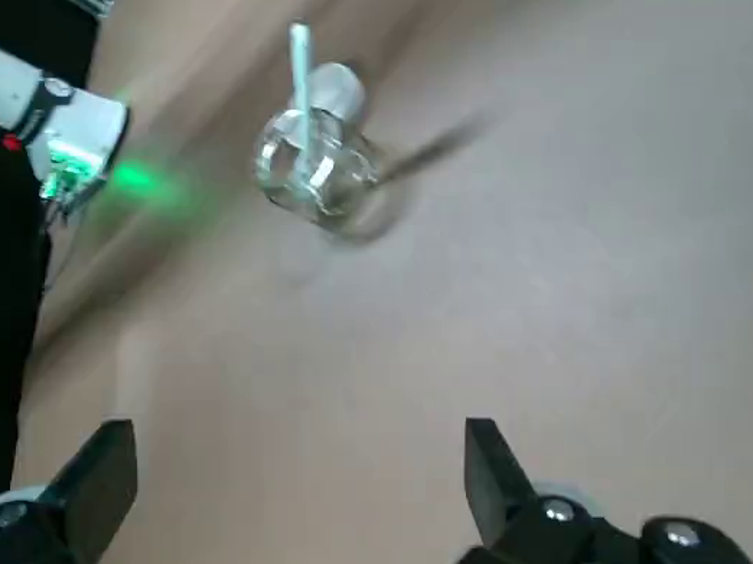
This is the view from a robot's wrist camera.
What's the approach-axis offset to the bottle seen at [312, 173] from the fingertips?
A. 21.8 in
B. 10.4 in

B

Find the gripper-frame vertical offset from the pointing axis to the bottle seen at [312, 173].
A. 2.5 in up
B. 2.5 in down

A

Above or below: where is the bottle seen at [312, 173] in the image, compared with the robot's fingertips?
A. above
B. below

A

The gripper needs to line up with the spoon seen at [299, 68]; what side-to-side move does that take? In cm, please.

1.7 cm to the left

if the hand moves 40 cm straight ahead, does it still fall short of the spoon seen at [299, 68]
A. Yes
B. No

B

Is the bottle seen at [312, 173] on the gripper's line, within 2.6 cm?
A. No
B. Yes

A

